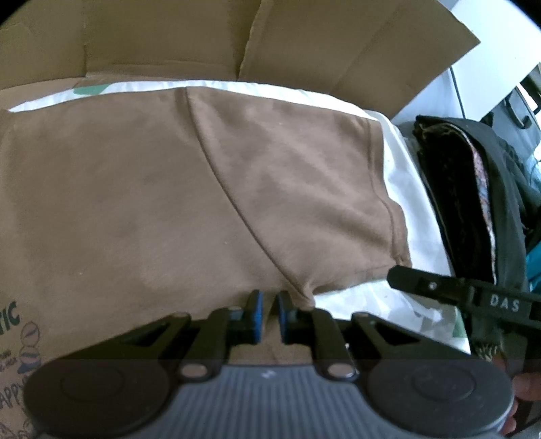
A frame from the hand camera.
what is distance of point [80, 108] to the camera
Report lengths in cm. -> 16.2 cm
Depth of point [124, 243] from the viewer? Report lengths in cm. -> 13.7 cm
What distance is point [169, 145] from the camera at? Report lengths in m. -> 0.177 m
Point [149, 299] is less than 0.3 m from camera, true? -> Yes
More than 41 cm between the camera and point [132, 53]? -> No
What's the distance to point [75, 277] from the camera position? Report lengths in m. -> 0.117 m
